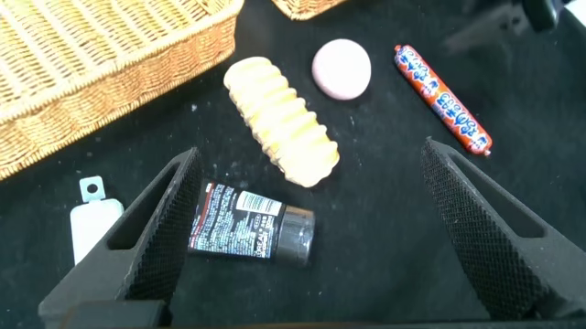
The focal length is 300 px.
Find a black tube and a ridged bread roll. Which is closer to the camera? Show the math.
Black tube: at (247, 225), depth: about 23.8 cm
Ridged bread roll: at (299, 149), depth: about 27.6 cm
Depths: 23.8 < 27.6
Closer: black tube
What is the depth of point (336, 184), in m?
0.312
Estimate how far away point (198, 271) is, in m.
0.249
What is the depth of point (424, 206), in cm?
32.9
